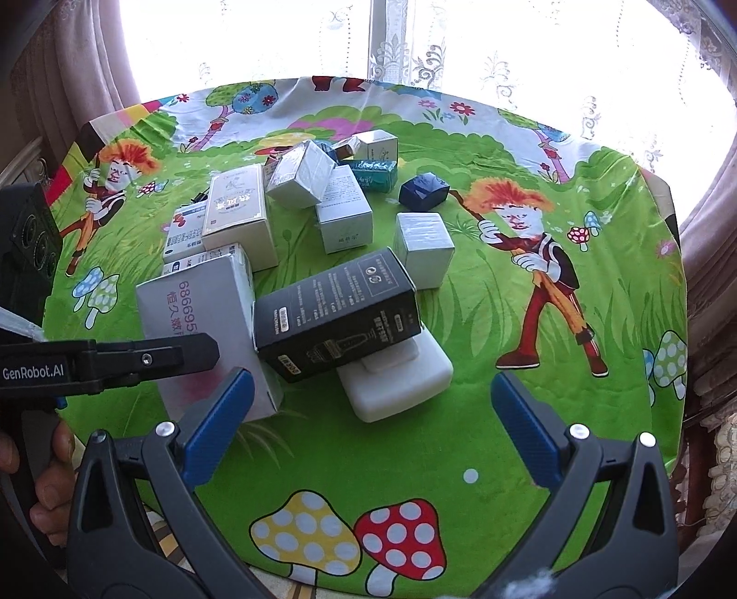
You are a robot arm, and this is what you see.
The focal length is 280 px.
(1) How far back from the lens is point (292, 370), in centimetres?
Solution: around 14.7 centimetres
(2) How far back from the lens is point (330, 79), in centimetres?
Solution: around 42.3 centimetres
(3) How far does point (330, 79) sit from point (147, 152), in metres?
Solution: around 0.362 metres
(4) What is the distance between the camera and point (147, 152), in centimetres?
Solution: around 33.9 centimetres
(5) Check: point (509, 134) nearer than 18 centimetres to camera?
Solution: no
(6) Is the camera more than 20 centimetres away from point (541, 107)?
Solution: yes
